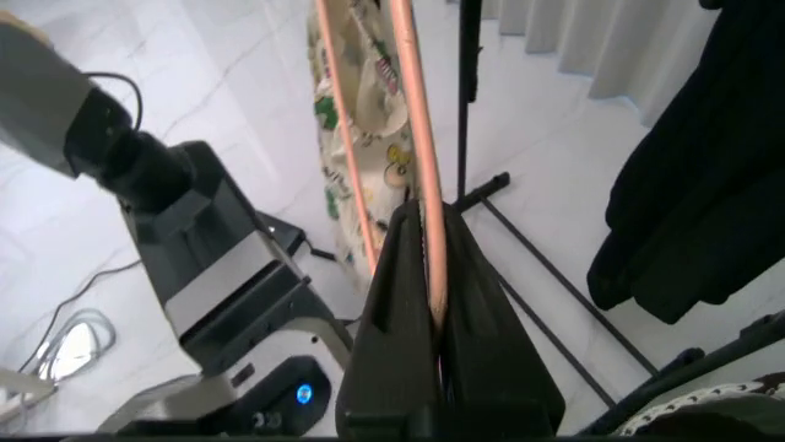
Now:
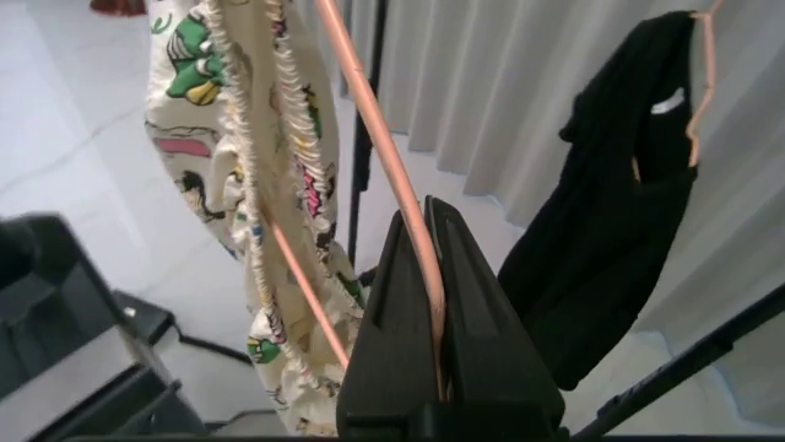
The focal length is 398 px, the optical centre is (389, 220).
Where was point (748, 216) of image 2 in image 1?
out of view
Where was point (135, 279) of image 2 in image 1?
[272, 203]
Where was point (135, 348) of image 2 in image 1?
[273, 247]
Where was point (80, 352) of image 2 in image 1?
[233, 251]
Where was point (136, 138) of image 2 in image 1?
[258, 73]
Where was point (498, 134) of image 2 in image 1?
[634, 20]
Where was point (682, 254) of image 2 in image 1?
out of view
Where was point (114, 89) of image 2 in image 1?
[235, 28]
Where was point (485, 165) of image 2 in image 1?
[615, 61]
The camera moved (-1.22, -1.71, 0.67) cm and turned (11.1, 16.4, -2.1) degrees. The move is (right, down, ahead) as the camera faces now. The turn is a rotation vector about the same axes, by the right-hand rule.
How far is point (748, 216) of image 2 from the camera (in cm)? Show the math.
In image 1: out of view, so can't triangulate
Estimated depth: about 97.6 cm
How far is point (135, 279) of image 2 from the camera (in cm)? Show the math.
In image 1: (272, 203)
Lens distortion: small
With the camera's turn undone = (272, 203) rotated by (-11.1, -16.4, 2.1) degrees = (130, 277)
Shift in x = 130 - 135 = -5 px, too small to triangulate
Estimated depth: about 125.5 cm
